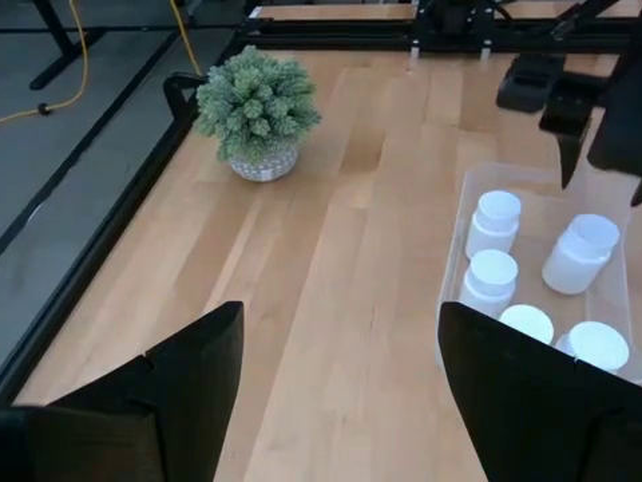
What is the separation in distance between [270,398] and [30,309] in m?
1.636

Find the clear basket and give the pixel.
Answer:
[462, 229]

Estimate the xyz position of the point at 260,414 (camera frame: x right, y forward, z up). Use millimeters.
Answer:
(-55, 378, -154)

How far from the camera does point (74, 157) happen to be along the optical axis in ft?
7.251

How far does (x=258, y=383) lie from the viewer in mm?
396

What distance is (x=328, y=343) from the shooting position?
418 mm

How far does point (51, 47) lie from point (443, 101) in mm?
3680

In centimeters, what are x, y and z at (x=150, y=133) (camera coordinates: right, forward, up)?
(-94.6, 232.4, 59.6)

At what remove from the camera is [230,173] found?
590 millimetres

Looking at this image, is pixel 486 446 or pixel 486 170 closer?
pixel 486 446

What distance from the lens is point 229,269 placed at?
483 millimetres

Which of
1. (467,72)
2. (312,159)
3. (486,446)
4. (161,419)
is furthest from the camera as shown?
(467,72)

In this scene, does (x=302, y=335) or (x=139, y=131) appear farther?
(x=139, y=131)

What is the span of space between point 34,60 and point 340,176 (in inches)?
140.45

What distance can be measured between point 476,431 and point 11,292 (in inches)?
80.50

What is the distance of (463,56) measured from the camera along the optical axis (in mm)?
732

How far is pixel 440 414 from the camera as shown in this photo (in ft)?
1.215

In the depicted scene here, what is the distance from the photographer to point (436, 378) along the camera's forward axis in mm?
390
